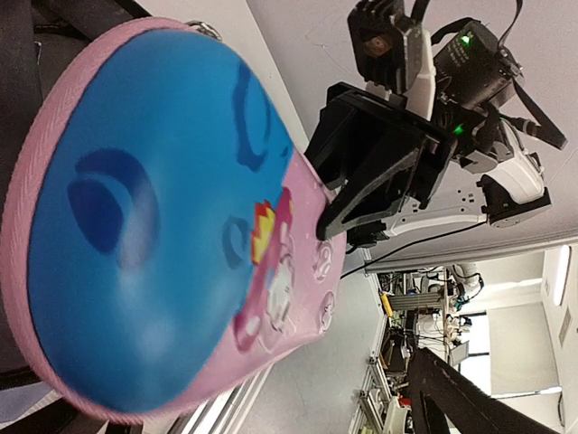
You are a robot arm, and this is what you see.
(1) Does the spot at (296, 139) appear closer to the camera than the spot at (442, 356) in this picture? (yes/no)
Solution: yes
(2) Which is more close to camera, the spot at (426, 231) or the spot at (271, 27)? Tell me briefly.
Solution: That would be the spot at (271, 27).
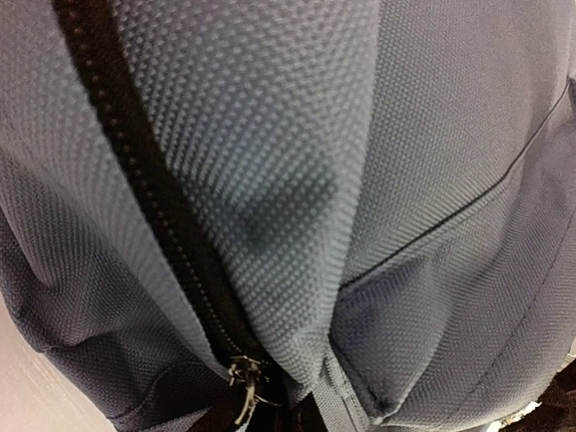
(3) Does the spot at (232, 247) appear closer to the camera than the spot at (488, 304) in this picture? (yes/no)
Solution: yes
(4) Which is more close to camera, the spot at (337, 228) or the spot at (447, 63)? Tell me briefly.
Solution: That would be the spot at (337, 228).
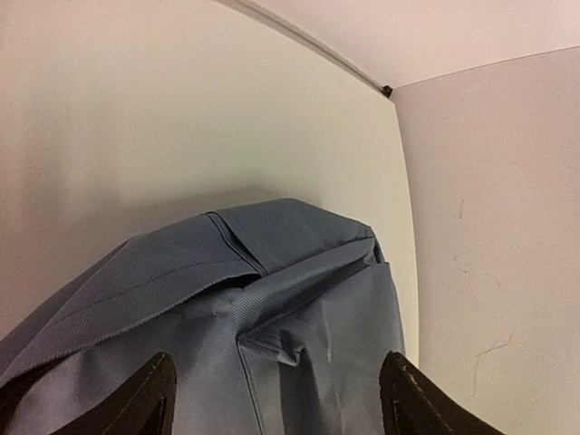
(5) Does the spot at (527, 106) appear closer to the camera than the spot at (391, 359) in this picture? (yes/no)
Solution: no
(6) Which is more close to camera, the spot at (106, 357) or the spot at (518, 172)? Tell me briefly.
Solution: That would be the spot at (106, 357).
